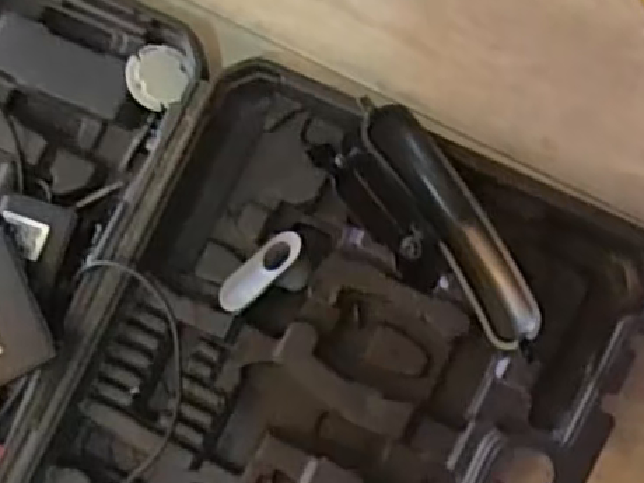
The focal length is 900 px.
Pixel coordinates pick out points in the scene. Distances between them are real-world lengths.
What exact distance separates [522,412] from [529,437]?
0.055 feet

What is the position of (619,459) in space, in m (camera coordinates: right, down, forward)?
(0.193, 0.142, 0.580)

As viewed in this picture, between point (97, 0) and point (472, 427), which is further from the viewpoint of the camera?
point (97, 0)

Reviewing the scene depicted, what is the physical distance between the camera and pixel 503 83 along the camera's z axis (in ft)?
1.964

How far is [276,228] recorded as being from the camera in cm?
61.8

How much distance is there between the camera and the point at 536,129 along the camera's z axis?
23.93 inches

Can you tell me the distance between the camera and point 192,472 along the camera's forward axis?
23.79 inches

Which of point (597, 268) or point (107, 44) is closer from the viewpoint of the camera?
point (597, 268)

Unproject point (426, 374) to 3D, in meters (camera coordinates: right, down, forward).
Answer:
(0.068, 0.087, 0.589)

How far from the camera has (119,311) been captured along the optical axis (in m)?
0.606

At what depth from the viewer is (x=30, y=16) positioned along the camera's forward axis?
2.130 feet

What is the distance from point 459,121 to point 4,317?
1.071ft

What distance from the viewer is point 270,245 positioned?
0.605m

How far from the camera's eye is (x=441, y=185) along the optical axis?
0.568 m

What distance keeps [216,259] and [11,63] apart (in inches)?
8.11

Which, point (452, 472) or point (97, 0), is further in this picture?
point (97, 0)

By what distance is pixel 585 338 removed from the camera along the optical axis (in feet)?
1.906

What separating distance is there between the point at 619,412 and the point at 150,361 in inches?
12.26

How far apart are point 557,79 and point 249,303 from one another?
0.835 feet

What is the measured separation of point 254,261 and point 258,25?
172 mm

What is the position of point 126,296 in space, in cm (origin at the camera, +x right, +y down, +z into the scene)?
(-13.1, 3.7, 60.6)
